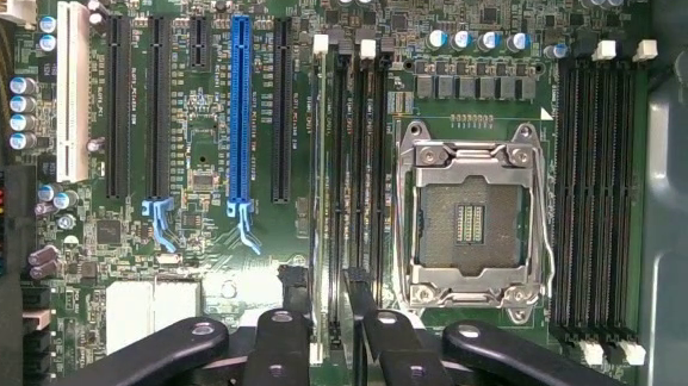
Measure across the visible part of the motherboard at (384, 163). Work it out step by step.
Real span ≈ 30.2 cm
Edge pixels: (39, 176), (641, 154)
Apparent span = √((641 − 39)² + (176 − 154)²) = 602 px
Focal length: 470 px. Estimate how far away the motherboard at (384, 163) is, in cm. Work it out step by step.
Depth = focal length × real span / apparent span = 470 × 30.2 / 602 = 23.6 cm
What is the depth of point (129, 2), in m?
0.232
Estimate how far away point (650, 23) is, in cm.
23.6
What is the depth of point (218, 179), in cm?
23.5
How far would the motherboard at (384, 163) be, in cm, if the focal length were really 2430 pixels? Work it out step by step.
Depth = focal length × real span / apparent span = 2430 × 30.2 / 602 = 121.9 cm
